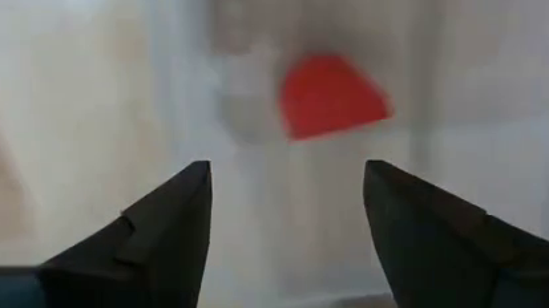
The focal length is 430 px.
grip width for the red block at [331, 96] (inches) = 1.7
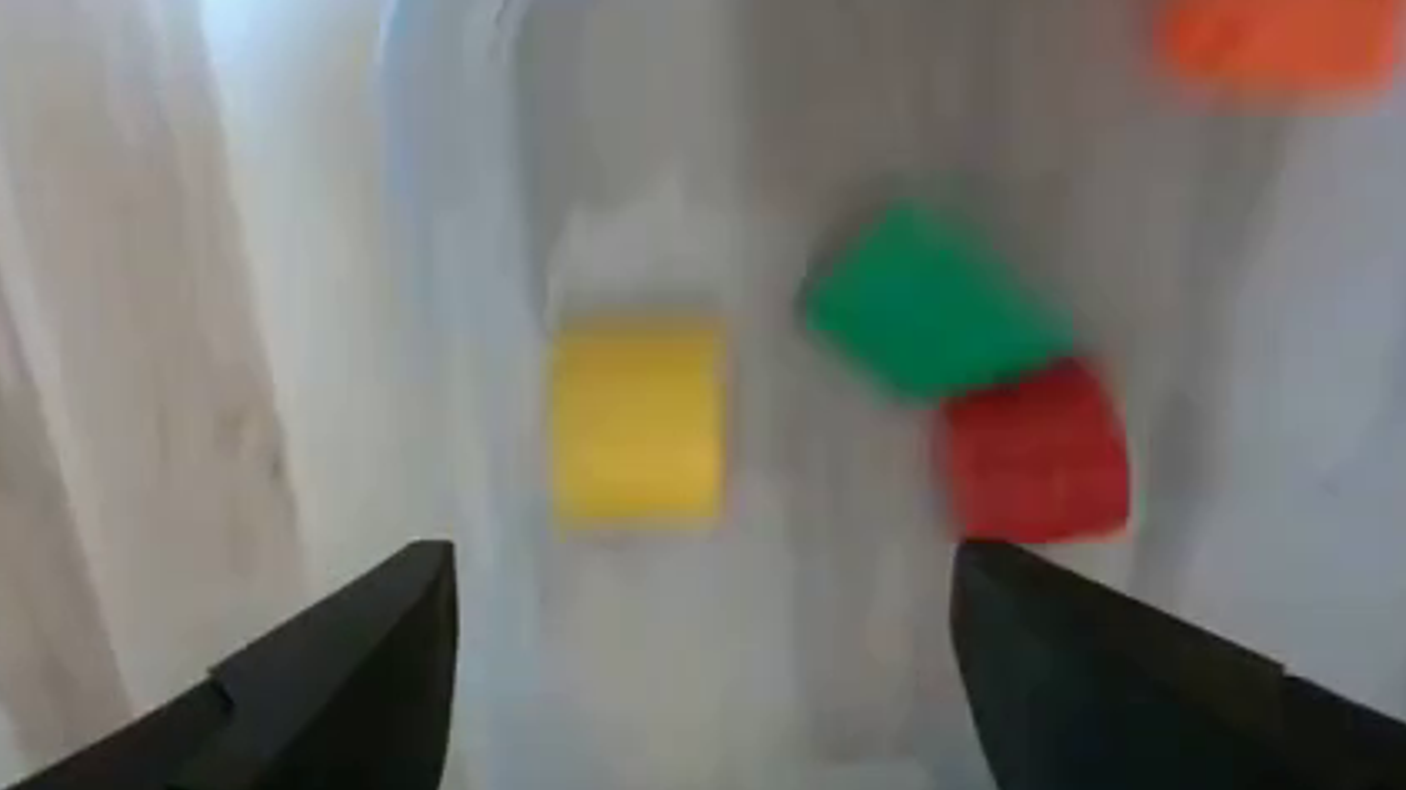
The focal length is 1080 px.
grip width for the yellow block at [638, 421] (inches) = 1.3
